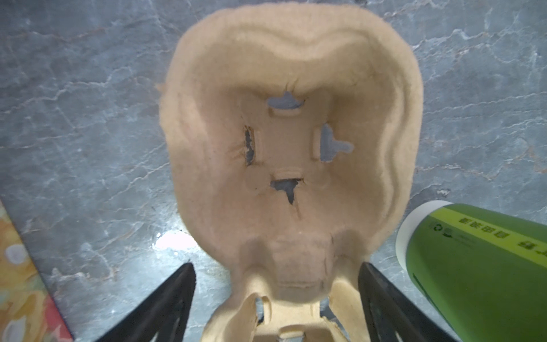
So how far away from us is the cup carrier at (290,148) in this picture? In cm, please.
12.1 cm
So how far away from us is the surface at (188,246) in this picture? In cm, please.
12.7 cm
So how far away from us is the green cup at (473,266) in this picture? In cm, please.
9.4 cm
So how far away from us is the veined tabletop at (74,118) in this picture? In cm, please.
10.7 cm
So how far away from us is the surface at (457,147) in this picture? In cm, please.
13.9 cm
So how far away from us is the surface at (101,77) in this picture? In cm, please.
10.5 cm
